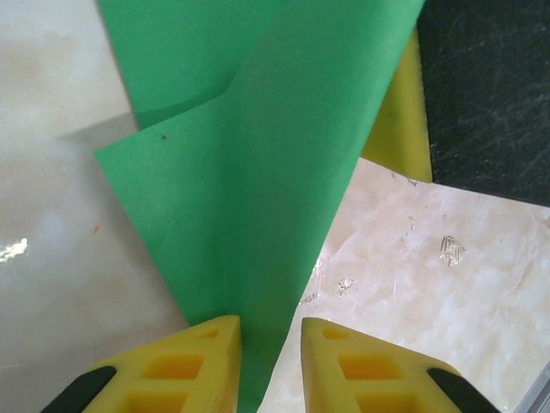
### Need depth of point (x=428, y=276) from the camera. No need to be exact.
15cm

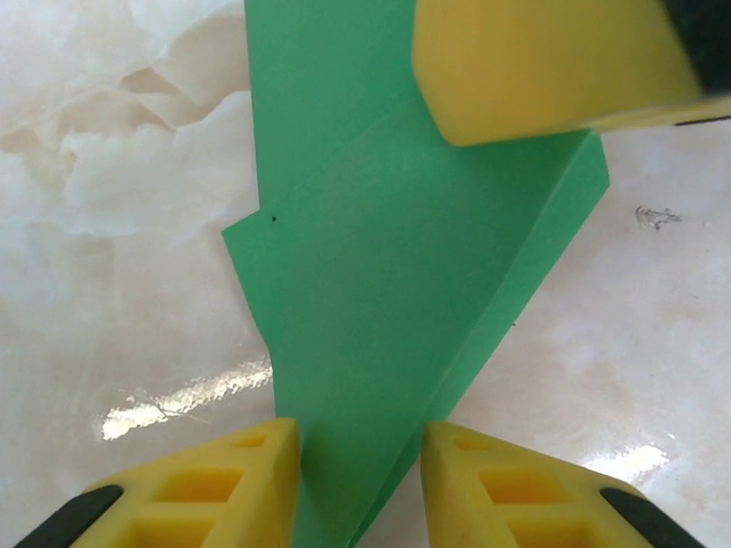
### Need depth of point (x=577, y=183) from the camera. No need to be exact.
12cm

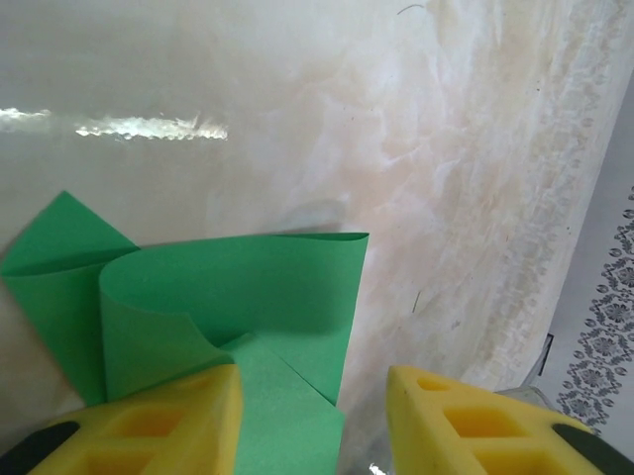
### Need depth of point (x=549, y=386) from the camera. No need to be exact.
67cm

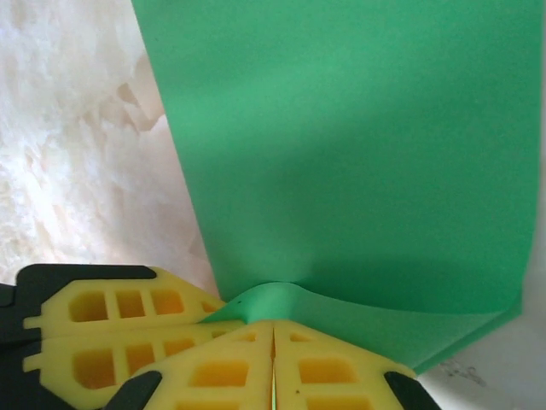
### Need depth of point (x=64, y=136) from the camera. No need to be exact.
18cm

